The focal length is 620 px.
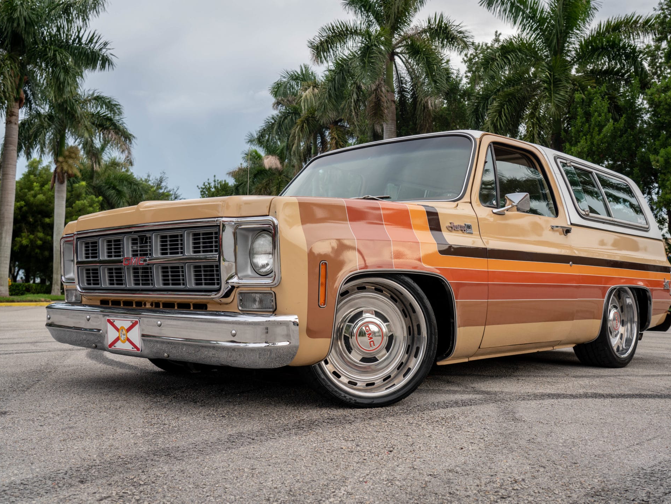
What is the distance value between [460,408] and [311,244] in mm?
1484

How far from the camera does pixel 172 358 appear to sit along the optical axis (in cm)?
355

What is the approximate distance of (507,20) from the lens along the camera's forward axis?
1906 centimetres

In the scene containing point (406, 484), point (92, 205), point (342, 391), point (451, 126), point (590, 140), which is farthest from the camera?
point (92, 205)

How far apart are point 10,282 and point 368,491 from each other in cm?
4077

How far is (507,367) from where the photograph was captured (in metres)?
5.76

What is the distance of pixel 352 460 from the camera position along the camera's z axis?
2818 mm

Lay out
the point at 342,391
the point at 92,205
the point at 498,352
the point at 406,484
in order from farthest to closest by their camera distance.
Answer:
1. the point at 92,205
2. the point at 498,352
3. the point at 342,391
4. the point at 406,484

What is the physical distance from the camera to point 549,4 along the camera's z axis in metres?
18.6

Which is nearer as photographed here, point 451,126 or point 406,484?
point 406,484

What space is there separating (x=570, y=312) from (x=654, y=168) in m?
16.0

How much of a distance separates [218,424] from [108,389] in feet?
4.49

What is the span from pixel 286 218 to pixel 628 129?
19.1 meters

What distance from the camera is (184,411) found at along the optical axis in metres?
3.69

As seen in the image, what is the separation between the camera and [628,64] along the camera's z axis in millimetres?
19379

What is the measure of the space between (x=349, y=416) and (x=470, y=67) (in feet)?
103

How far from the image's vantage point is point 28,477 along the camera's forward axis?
2.55m

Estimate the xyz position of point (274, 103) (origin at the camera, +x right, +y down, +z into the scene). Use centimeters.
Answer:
(-341, -834, 3462)

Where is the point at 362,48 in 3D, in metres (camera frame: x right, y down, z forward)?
(0.83, -6.35, 19.19)

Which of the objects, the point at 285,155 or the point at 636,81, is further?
the point at 285,155

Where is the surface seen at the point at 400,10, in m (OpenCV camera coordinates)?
(2.11, -7.86, 20.05)

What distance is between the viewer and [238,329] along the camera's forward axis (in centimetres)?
329

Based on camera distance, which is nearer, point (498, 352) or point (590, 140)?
point (498, 352)
